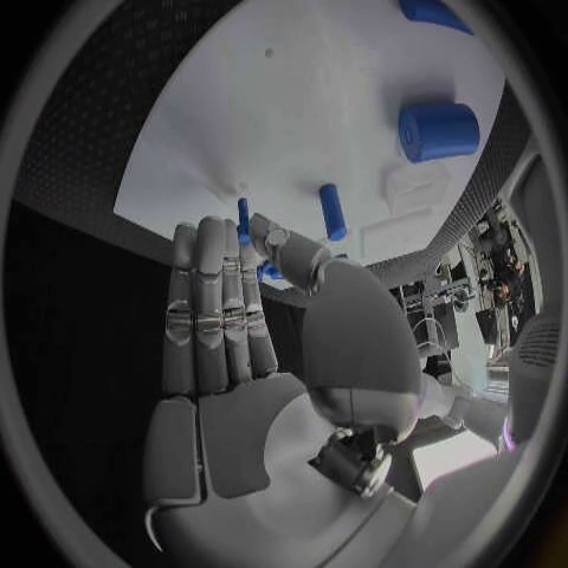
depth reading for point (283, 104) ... 0.076 metres
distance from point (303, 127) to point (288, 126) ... 0.011 metres
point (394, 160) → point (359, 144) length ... 0.042 metres
